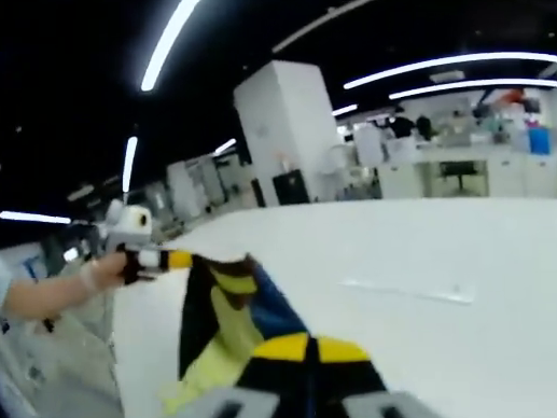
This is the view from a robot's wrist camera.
the surface at (244, 121) depth value	330.4 centimeters.
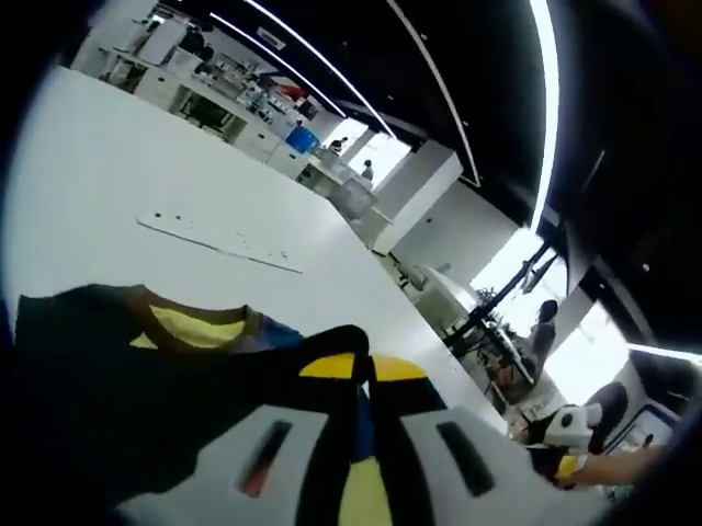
the surface at (298, 143) depth value	227.9 centimeters.
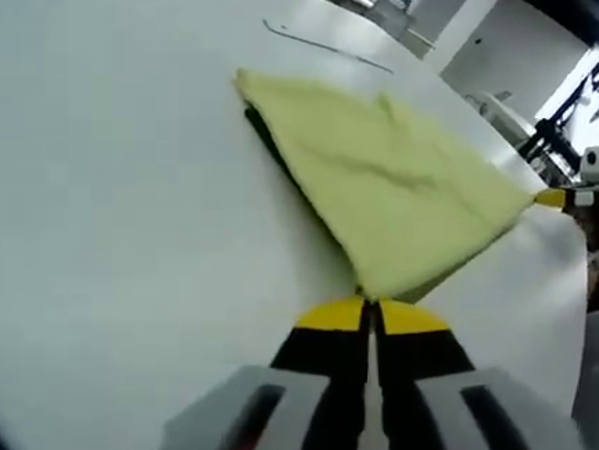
the surface at (372, 229) depth value	16.8 centimeters.
